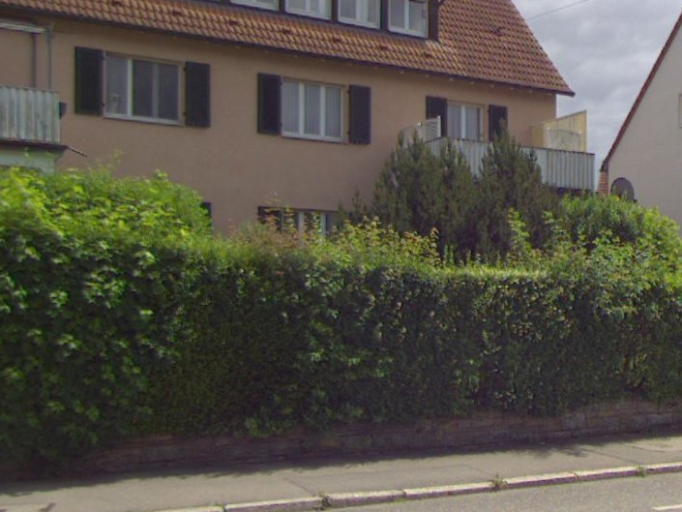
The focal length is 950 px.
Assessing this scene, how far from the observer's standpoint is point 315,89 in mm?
22759

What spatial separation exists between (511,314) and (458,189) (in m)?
5.32

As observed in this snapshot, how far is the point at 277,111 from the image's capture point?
22.3 m

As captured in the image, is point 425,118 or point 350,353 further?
point 425,118

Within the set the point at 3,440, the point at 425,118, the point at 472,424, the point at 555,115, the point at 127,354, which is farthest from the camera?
the point at 555,115

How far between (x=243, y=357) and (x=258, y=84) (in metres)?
12.6

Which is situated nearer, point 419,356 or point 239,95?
point 419,356

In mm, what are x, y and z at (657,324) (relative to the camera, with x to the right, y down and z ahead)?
(4275, 888, 12419)

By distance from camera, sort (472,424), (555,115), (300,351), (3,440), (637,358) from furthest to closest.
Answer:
(555,115)
(637,358)
(472,424)
(300,351)
(3,440)

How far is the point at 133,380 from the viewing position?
9.74 metres

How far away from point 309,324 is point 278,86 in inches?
503

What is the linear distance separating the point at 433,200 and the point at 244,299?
6.55 m

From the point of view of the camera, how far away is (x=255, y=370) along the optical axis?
10413 millimetres

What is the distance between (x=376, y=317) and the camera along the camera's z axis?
1086cm

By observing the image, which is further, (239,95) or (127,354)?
(239,95)

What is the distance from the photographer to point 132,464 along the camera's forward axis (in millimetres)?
10067

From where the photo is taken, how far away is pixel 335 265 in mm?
10668

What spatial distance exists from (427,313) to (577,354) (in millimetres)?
2346

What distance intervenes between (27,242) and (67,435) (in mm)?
1773

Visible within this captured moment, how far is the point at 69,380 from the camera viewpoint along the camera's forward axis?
9.58m

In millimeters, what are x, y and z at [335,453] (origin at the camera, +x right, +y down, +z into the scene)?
(-48, 2103, 10644)

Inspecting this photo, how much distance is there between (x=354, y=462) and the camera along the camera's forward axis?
10.1 m

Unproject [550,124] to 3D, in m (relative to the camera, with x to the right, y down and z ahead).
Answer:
(4.95, -3.01, 22.21)
